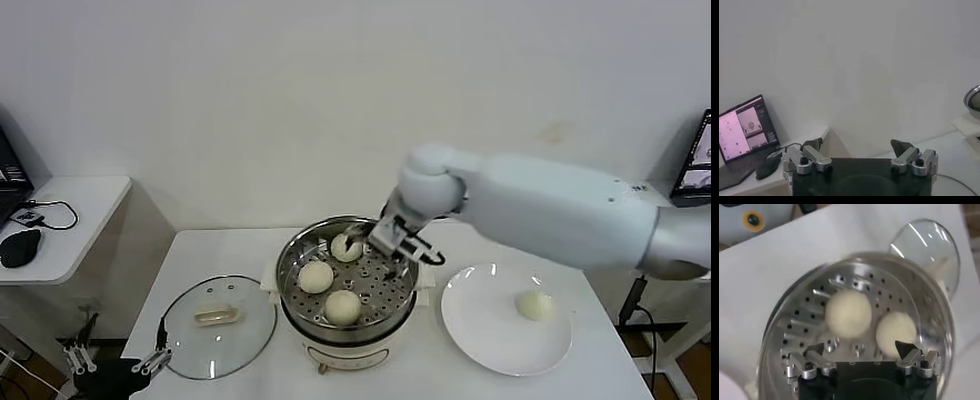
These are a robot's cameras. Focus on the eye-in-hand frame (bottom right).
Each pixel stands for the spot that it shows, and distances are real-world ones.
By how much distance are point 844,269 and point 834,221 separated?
20.3 cm

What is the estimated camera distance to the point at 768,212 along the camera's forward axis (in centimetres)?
83.7

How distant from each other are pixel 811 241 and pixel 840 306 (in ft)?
0.742

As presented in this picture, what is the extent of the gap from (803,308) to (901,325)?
162mm

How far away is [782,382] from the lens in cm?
25.9

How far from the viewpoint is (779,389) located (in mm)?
243

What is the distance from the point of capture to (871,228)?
463 mm

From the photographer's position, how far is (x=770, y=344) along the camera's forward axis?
0.236 metres

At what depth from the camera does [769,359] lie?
0.237 m

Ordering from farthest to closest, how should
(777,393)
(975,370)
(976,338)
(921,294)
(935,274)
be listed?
(976,338) > (975,370) > (935,274) > (921,294) > (777,393)

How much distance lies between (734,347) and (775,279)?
0.165 meters

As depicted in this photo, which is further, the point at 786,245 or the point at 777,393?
the point at 786,245

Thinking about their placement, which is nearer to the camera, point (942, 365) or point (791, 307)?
point (791, 307)

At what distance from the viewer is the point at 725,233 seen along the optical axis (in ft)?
2.553

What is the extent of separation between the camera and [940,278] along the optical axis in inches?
18.71

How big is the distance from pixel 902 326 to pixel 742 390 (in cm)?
34.4

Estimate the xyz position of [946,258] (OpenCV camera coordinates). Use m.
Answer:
(0.281, -0.123, 0.499)

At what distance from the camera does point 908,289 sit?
322 millimetres

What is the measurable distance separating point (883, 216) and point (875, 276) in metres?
0.252

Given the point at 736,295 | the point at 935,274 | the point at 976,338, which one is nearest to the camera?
the point at 736,295

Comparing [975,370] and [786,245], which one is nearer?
[786,245]

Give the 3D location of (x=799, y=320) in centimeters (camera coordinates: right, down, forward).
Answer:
(-7.5, 2.7, 26.3)

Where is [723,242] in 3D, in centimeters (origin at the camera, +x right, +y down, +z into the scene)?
(-57.0, -26.7, 79.7)
